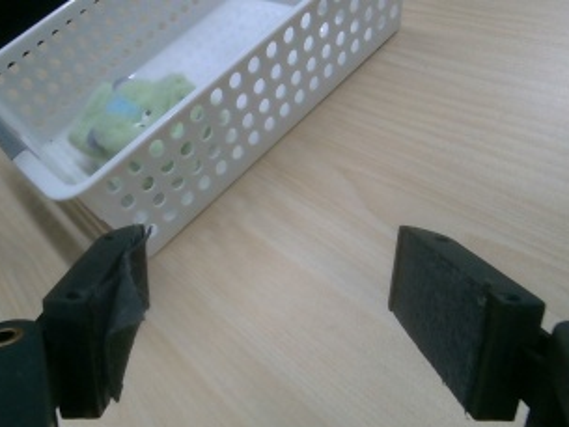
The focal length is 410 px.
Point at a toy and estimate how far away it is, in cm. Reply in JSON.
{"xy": [129, 103], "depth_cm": 28.2}
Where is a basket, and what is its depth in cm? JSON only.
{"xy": [263, 53], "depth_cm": 22.6}
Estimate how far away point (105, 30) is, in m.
0.36
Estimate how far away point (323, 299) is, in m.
0.21
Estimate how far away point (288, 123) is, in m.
0.28
